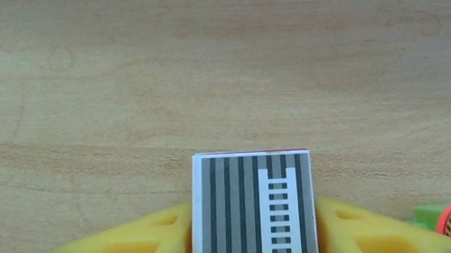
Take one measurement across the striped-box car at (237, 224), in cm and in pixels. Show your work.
Physical size ≈ 2.6 cm
Opposite edges: (192, 225), (314, 223)
Apparent size = sqrt((314 - 192)^2 + (225 - 223)^2) = 122 px
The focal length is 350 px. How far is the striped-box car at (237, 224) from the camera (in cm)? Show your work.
Depth = focal length * physical size / apparent size = 350 * 2.6 / 122 = 7.5 cm
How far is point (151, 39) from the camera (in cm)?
12.5
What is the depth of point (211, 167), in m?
0.079
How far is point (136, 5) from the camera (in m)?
0.129
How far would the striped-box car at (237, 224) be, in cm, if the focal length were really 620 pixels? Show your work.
Depth = focal length * physical size / apparent size = 620 * 2.6 / 122 = 13.2 cm
